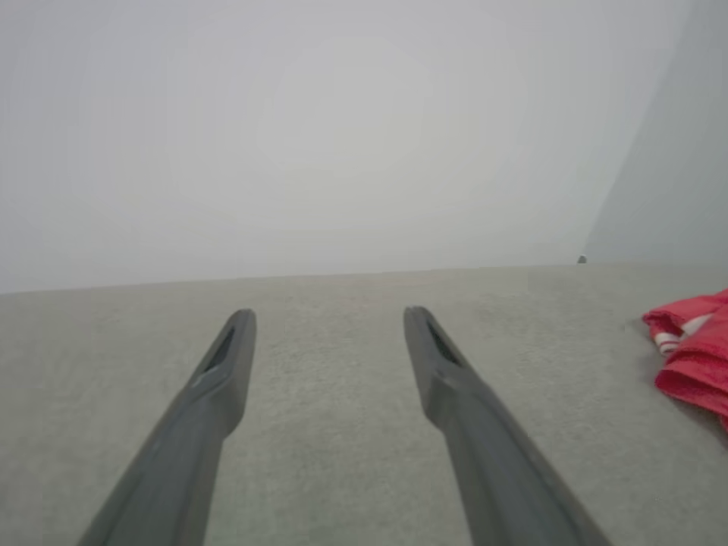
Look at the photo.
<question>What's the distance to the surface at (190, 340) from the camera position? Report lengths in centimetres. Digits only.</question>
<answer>25.9</answer>
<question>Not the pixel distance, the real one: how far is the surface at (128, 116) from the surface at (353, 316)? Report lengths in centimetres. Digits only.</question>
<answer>33.9</answer>
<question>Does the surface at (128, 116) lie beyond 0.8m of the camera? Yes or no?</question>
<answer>no</answer>
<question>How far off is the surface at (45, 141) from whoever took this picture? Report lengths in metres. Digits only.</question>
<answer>0.370</answer>
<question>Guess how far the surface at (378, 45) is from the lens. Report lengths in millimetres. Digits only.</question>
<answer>433</answer>
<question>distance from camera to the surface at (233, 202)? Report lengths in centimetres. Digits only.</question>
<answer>47.6</answer>
